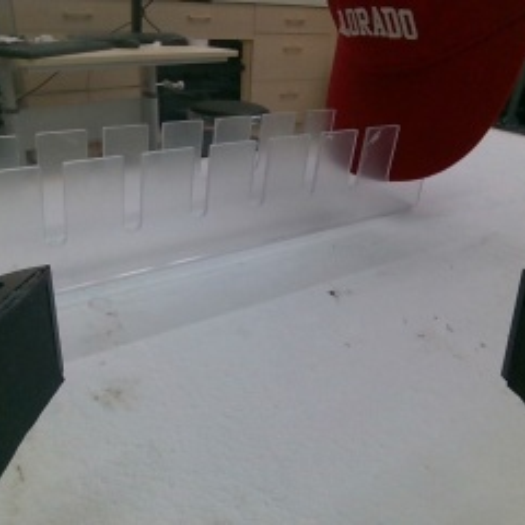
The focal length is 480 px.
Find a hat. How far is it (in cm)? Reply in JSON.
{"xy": [432, 55], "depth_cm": 29.8}
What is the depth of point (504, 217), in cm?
36.6
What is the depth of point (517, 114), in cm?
352.6
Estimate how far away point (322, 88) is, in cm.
317.9
